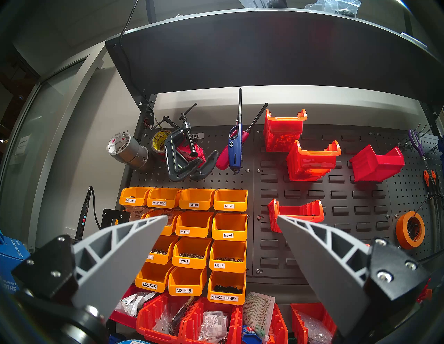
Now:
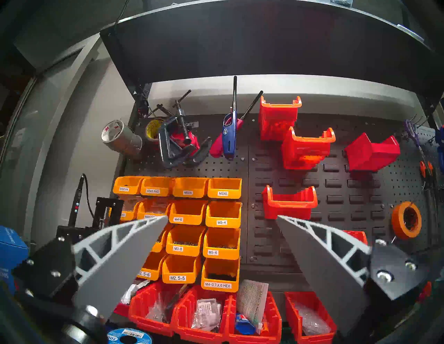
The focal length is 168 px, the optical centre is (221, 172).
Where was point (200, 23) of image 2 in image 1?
[206, 35]
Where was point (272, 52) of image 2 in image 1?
[277, 63]
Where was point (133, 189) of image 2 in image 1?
[139, 200]
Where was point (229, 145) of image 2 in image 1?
[235, 158]
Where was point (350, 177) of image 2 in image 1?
[355, 188]
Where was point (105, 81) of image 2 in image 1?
[110, 90]
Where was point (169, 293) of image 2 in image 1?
[176, 305]
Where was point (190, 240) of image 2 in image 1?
[196, 252]
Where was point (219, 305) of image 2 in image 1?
[226, 317]
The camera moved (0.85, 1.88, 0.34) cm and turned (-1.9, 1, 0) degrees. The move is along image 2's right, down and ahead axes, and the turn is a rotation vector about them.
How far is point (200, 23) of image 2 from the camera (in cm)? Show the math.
In image 1: (206, 35)
Lens distortion: too large to triangulate
Estimated depth ≈ 45.6 cm
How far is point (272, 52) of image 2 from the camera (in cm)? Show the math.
In image 1: (277, 63)
Lens distortion: too large to triangulate
Estimated depth ≈ 54.1 cm
